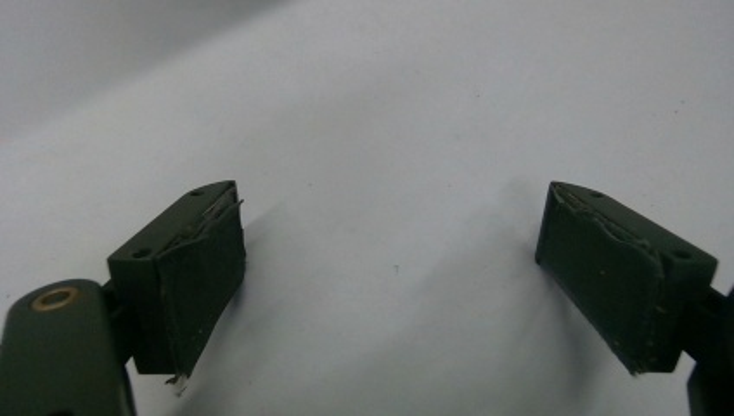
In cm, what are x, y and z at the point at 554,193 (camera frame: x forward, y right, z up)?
(8.4, 4.2, 0.3)

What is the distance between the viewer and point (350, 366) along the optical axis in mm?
90

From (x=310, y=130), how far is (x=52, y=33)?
10.7 cm

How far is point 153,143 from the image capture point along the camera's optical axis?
0.12 meters

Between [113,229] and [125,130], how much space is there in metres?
0.04

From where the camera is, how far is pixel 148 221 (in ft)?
0.34

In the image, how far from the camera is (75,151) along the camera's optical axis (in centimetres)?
11.6

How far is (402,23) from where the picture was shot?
0.469 ft

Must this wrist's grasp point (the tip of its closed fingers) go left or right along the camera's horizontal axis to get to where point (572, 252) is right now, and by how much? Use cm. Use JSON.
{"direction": "right", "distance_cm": 3.4}

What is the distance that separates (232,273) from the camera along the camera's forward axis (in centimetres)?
8.5

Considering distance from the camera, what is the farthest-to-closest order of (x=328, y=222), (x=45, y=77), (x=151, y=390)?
(x=45, y=77) → (x=328, y=222) → (x=151, y=390)

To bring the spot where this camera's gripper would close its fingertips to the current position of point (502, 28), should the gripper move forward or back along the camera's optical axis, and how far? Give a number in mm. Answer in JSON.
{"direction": "forward", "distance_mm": 31}

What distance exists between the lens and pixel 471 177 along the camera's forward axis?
0.11 metres

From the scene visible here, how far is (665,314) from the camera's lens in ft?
0.20

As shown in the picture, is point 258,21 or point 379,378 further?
point 258,21

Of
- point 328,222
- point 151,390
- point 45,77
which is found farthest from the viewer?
point 45,77

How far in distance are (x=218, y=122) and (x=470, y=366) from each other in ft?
0.34

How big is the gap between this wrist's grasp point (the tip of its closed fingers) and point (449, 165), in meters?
0.02

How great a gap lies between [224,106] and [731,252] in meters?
0.16

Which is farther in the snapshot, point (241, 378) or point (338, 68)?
point (338, 68)

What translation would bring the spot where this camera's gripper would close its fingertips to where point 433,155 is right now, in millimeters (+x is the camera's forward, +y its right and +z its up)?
(6, 11, 19)

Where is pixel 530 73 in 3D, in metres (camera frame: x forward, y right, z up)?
(0.133, 0.058, 0.048)

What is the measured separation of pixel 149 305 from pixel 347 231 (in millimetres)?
55

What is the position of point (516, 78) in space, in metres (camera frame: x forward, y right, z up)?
(0.132, 0.053, 0.046)

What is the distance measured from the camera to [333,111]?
0.408 ft

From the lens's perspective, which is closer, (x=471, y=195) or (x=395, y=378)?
(x=395, y=378)

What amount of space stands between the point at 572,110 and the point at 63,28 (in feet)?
0.61
